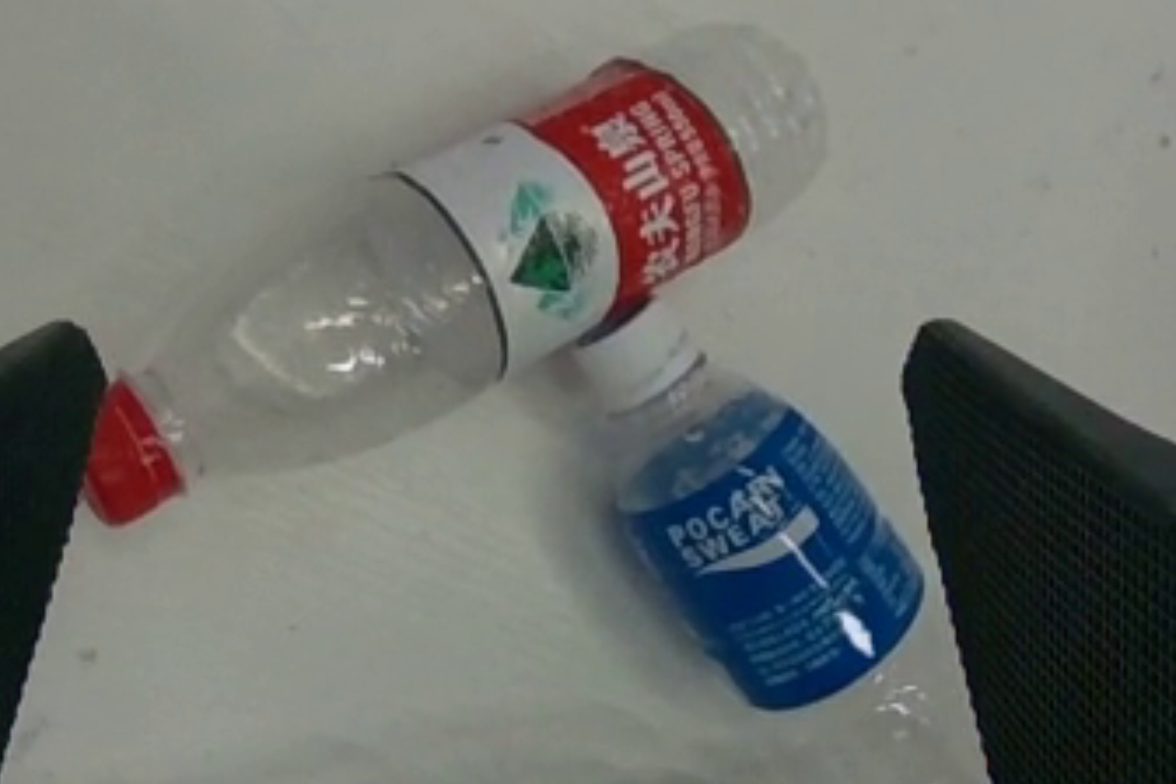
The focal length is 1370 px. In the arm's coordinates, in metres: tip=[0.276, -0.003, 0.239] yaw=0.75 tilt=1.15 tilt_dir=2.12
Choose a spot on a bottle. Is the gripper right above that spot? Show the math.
Bottle: at (477, 257)
Where the gripper would land: (159, 497)
Gap right in the picture: about 0.068 m
Gap up in the picture: about 0.058 m
Picture right, in the arm's axes = (cos(yaw), sin(yaw)) = (cos(0.75), sin(0.75)) = (0.732, 0.682)
Picture up, in the arm's axes = (-sin(yaw), cos(yaw)) = (-0.682, 0.732)
Move = gap right * picture right + gap up * picture up = 0.068 * (0.732, 0.682) + 0.058 * (-0.682, 0.732) = (0.010, 0.089) m
Target = tip + move = (0.276, -0.003) + (0.010, 0.089) = (0.286, 0.086) m
Length of the move = sqrt(0.010^2 + 0.089^2) = 0.090 m
Lined up (within 0.02 m)? 0.090 >= 0.02, so no
